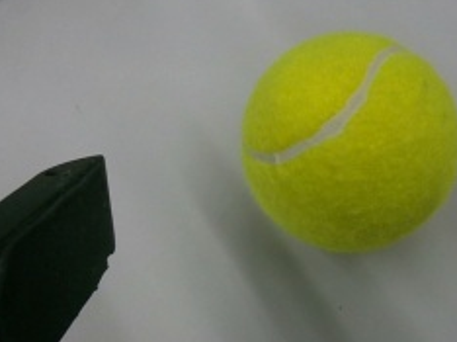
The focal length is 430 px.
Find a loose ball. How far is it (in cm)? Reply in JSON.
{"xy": [354, 139], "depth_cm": 10.1}
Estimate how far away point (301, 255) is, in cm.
15.3
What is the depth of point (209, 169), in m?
0.167
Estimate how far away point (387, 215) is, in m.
0.107
